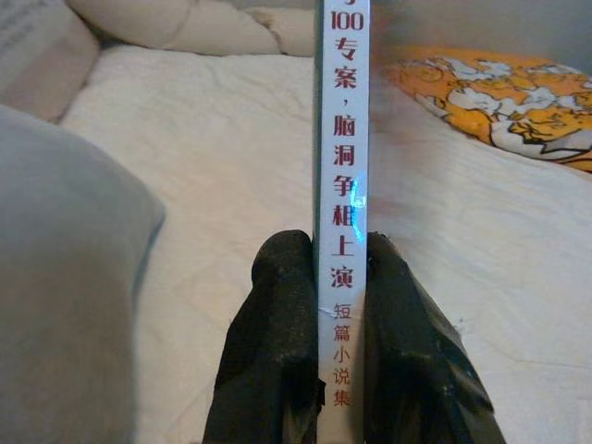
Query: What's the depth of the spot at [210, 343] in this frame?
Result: 31.1 cm or so.
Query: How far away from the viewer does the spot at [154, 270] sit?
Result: It's 36.4 cm away.
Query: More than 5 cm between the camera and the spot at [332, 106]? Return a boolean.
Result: true
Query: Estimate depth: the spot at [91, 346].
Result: That's 21.6 cm.
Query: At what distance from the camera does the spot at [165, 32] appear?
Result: Roughly 88.9 cm.
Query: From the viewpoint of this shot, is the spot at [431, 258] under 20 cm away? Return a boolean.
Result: false
